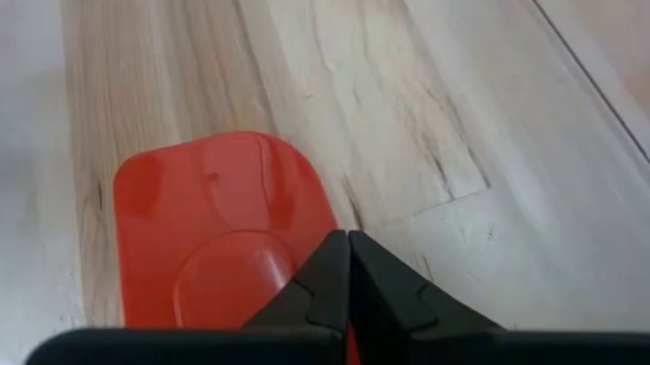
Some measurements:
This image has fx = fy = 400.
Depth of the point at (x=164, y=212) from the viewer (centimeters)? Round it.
Looks like 11 centimeters.
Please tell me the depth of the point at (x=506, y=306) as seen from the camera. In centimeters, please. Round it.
It's about 9 centimeters away.
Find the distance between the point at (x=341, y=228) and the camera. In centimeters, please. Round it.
Depth: 10 centimeters.
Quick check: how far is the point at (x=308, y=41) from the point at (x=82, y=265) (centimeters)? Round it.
My estimate is 10 centimeters.
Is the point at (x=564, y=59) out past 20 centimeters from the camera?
No.
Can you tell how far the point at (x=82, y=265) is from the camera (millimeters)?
It's 120 millimeters away.
